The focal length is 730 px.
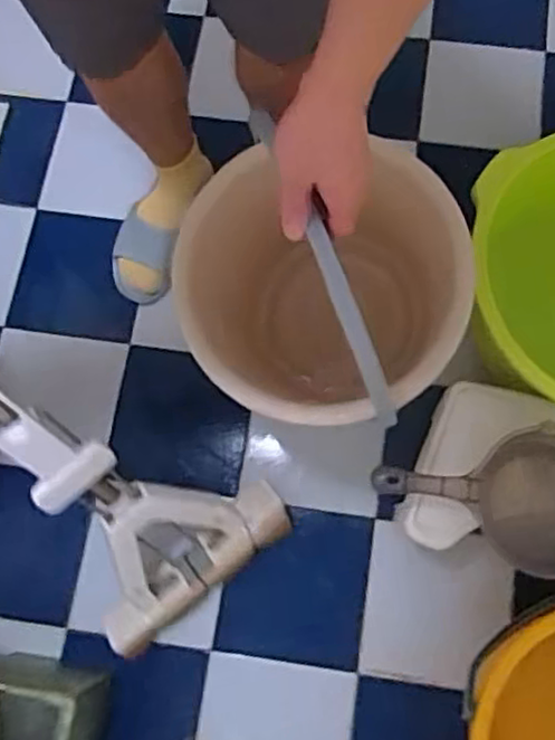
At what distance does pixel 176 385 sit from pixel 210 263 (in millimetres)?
441

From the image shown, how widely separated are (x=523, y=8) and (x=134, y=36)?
0.83m

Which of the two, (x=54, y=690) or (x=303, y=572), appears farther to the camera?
(x=303, y=572)

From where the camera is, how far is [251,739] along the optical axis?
1023 millimetres

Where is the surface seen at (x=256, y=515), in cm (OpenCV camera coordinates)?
(-2.6, 19.8, 105.0)

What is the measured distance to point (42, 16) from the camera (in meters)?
0.72

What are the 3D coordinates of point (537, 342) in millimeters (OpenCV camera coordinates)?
(393, -44, 1071)

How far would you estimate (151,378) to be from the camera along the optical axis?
1165 mm

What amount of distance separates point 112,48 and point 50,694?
2.425ft

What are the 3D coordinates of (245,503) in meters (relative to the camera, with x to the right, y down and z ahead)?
(-0.042, 0.181, 1.054)

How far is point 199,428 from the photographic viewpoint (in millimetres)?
1144

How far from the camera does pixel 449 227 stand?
0.71 metres

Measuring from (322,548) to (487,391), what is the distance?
351 mm

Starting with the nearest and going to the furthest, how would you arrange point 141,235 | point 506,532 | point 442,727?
point 506,532 < point 442,727 < point 141,235

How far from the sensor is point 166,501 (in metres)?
0.95

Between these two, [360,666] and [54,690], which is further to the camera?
[360,666]

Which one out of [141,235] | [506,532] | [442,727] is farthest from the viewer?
[141,235]

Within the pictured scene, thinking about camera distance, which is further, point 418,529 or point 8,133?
point 8,133

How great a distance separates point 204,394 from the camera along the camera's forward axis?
1157mm

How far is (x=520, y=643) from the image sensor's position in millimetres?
825

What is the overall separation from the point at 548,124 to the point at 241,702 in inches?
39.48

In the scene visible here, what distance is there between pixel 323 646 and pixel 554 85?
965 millimetres

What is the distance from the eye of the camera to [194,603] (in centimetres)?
106.2
